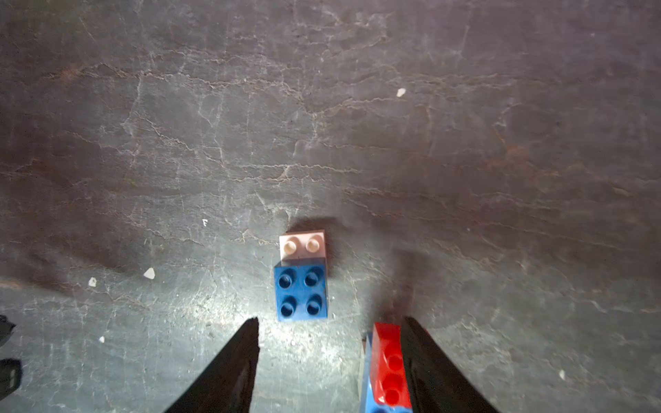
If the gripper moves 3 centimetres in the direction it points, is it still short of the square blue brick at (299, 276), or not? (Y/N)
Y
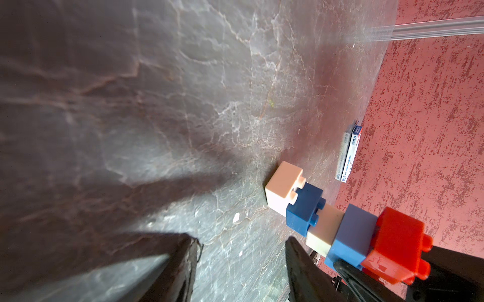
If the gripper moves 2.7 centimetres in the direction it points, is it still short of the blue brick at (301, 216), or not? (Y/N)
Y
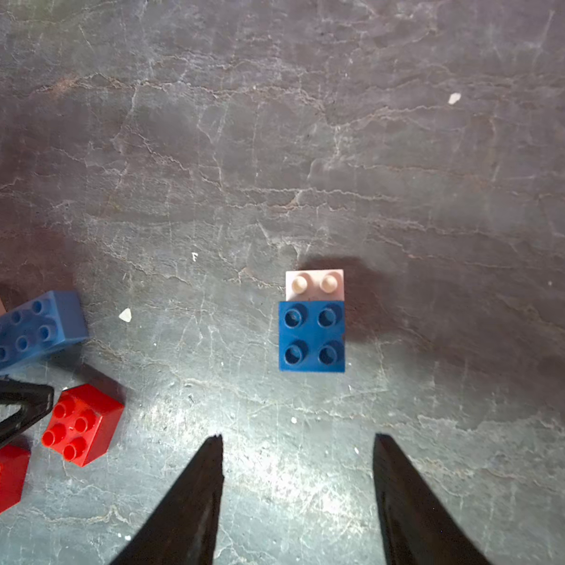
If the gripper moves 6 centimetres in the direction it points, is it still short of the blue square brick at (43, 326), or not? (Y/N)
Y
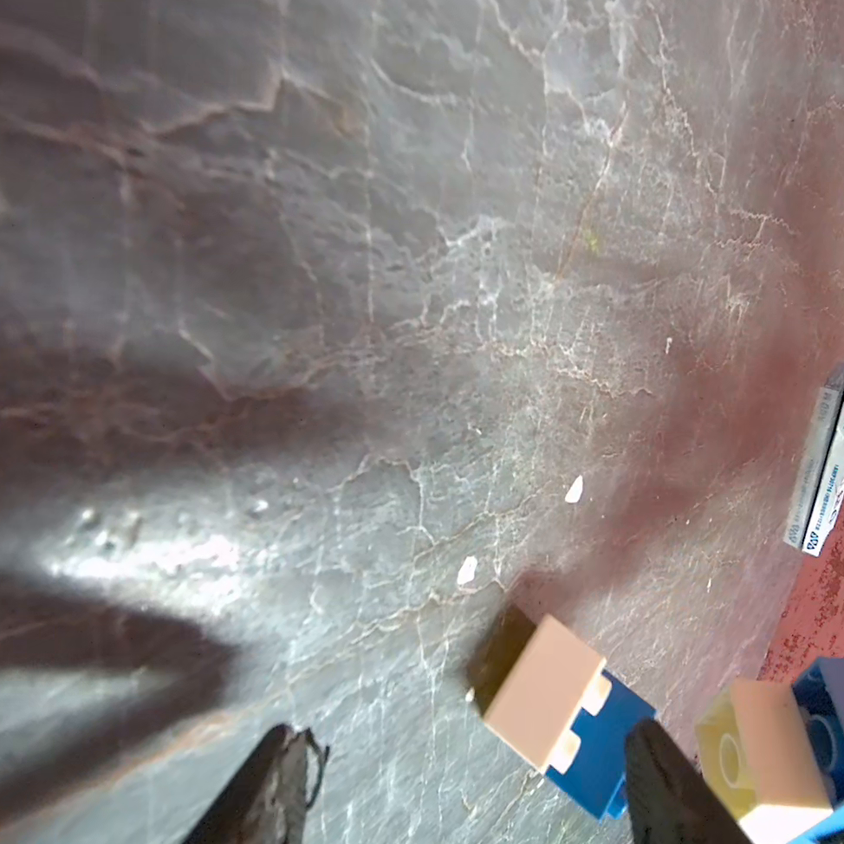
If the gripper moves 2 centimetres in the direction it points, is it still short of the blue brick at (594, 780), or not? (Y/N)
Y
